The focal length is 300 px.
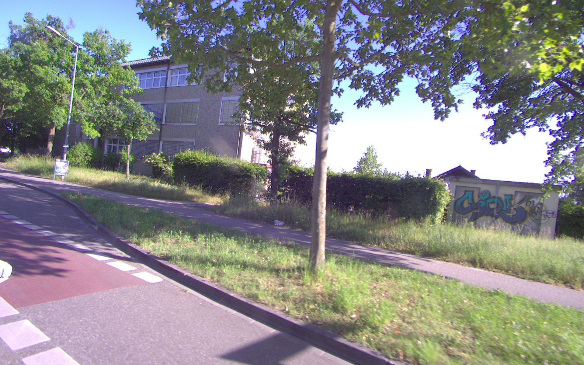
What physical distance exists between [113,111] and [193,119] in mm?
10850

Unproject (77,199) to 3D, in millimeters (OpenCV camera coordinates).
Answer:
(-7990, 313, 11093)

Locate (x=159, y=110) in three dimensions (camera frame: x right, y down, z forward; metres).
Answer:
(-14.01, -8.06, 31.49)

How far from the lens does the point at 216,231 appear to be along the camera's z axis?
7.99 meters

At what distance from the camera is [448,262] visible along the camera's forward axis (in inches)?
301

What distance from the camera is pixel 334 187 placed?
15.2m

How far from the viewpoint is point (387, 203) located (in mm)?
14191

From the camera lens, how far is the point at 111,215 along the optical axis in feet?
27.8

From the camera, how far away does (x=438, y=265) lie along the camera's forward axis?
7095 mm

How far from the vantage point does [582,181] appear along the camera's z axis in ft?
39.9

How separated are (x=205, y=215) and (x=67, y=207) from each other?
4537 millimetres

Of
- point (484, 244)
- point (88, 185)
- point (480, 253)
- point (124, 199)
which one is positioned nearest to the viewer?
point (480, 253)

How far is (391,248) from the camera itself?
28.5ft

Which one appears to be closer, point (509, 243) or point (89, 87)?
point (509, 243)

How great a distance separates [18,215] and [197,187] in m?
11.7

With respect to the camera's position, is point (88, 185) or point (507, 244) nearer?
point (507, 244)

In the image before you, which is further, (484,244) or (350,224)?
(350,224)

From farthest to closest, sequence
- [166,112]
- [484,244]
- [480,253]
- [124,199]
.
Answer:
1. [166,112]
2. [124,199]
3. [484,244]
4. [480,253]

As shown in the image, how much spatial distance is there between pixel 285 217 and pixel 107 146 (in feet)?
112

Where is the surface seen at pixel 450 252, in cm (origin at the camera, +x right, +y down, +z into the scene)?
(429, 161, 819)

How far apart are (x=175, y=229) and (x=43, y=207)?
17.5 feet

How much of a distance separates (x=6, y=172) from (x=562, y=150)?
32.6 metres

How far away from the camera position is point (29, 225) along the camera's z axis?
6.79m
